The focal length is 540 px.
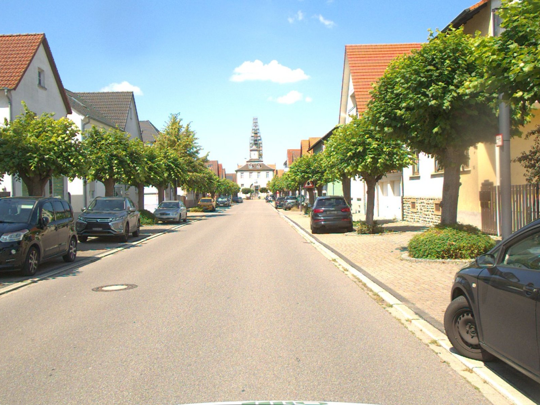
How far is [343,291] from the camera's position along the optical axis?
916 cm

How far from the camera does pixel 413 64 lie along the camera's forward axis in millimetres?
12103

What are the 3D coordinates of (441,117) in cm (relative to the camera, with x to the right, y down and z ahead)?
(386, -184, 1239)

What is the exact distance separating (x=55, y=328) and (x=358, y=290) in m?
4.99

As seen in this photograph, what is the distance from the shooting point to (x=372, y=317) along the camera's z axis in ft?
23.7

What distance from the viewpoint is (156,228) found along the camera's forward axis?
96.1ft

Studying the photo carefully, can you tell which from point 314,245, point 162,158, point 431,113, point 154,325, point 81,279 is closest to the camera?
point 154,325

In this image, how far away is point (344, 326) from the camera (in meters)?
6.69

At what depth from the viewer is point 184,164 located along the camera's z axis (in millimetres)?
45226

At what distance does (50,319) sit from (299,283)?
4405mm

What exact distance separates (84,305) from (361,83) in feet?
116

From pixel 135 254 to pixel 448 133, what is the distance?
30.4 ft

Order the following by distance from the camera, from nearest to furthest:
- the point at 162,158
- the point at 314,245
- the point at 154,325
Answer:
1. the point at 154,325
2. the point at 314,245
3. the point at 162,158

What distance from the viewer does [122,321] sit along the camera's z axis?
22.5ft

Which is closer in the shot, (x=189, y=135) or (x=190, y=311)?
(x=190, y=311)

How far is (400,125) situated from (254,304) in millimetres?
7223

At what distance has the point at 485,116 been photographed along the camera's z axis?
1207 cm

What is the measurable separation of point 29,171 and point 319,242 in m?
9.88

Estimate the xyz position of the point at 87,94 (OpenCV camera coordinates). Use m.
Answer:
(-14.63, -8.22, 43.19)

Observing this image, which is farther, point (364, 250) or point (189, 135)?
point (189, 135)

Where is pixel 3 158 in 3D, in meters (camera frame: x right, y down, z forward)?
(-7.81, -1.23, 15.77)

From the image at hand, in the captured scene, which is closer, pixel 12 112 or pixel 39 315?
pixel 39 315

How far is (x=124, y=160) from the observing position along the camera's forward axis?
953 inches
